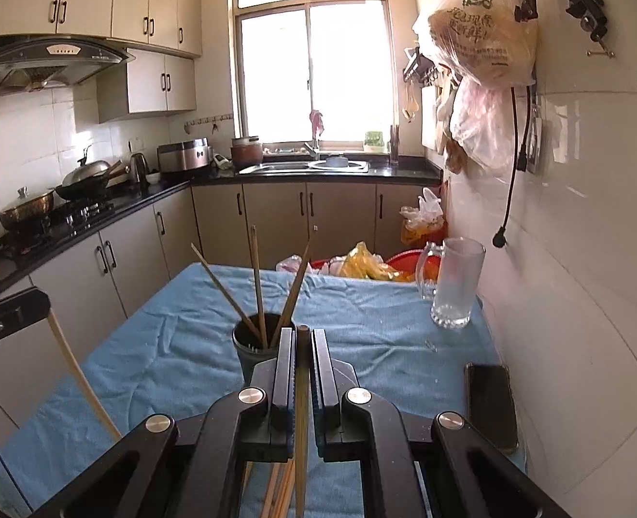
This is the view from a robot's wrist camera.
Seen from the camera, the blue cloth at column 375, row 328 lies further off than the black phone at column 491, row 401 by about 181mm.
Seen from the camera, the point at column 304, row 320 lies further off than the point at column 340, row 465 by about 255mm.
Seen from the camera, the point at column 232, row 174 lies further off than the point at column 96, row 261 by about 685mm.
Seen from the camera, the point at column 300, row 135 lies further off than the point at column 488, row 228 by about 1277mm.
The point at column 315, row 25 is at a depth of 1651mm.
